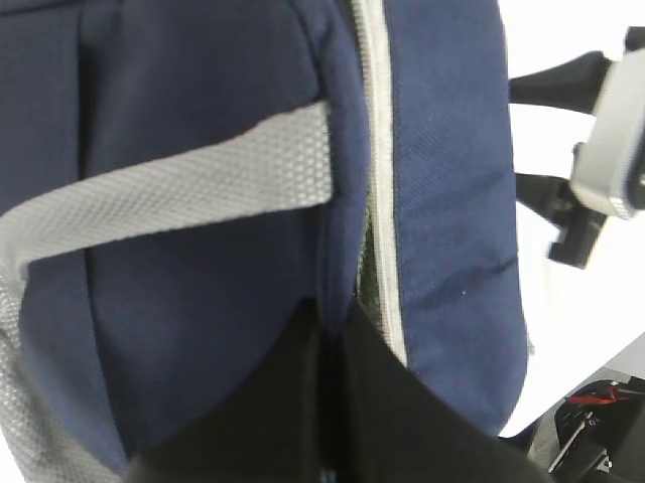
(1) Could you tell me how far apart the point at <238, 327> and the point at <559, 373> really are in inches? Number only.
Solution: 22.3
(2) From the camera, how far is the point at <233, 300> in inches? Number only.
Solution: 4.5
(3) If you stretched a string from the point at <233, 300> straight to the point at <175, 262>, how long would it be in inches? Number only.
Solution: 0.6
(4) Is the point at <559, 373> at less than 10 inches from the camera? True or false?
Solution: False.
